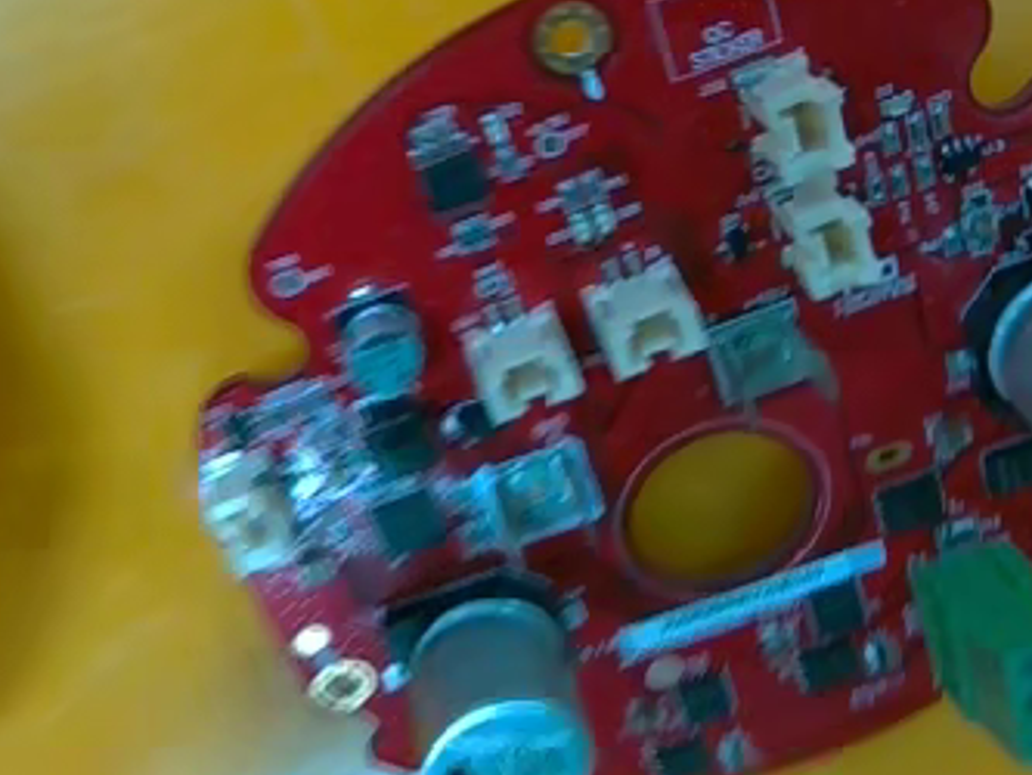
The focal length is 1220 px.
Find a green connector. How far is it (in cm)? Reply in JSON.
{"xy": [987, 630], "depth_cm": 11.5}
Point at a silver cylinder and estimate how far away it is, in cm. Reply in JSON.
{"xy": [497, 711], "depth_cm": 10.7}
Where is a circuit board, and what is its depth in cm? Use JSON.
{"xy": [519, 277], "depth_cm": 10.6}
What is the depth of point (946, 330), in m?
0.11
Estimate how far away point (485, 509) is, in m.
0.12
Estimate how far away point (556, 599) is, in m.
0.12
